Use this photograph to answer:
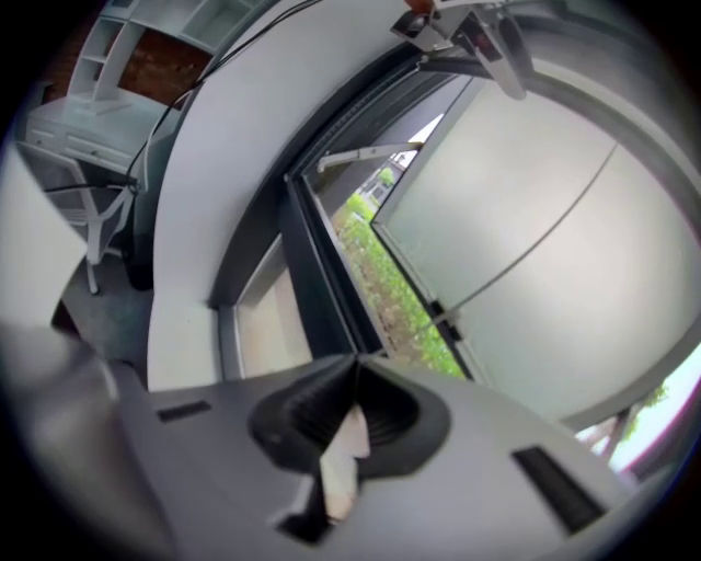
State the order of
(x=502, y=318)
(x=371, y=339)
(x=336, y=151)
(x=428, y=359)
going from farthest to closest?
(x=428, y=359) > (x=336, y=151) > (x=502, y=318) > (x=371, y=339)

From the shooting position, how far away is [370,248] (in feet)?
6.194

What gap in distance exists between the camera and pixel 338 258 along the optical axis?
21.5 cm

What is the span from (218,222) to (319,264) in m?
0.439

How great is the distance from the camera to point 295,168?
1.079 feet

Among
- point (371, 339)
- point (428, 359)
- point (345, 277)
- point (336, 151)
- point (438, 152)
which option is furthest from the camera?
point (428, 359)

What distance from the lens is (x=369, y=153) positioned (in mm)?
368

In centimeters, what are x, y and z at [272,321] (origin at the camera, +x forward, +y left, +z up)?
(83.9, 44.9, -25.1)

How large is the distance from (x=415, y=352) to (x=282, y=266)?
1051 millimetres

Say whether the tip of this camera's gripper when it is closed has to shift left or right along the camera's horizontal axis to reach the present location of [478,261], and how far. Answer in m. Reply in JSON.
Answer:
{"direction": "right", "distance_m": 0.300}

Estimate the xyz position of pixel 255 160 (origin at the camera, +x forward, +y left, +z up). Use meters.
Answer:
(0.326, 0.244, 0.287)

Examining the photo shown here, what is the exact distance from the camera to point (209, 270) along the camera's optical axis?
0.512m

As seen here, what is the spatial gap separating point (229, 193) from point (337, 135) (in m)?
0.318

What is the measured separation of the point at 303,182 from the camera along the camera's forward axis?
327 mm

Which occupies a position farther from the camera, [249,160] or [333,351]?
[249,160]

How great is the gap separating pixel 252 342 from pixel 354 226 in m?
1.838

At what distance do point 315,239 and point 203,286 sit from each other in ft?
2.168

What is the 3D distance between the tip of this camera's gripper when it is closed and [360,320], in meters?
0.071

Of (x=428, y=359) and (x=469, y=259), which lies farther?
(x=428, y=359)

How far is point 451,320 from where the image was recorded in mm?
362

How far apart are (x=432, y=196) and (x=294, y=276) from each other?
0.428m

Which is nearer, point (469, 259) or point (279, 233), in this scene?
point (469, 259)

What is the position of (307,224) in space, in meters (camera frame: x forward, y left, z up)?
(0.253, 0.074, 0.083)

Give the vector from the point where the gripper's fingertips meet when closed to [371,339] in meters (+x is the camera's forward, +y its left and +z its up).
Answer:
(0.058, -0.026, -0.013)

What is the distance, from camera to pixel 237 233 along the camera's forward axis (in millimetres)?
445

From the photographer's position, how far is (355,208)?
86.38 inches

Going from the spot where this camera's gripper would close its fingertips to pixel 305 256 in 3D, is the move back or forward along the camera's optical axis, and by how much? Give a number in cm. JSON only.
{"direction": "forward", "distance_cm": 12.7}
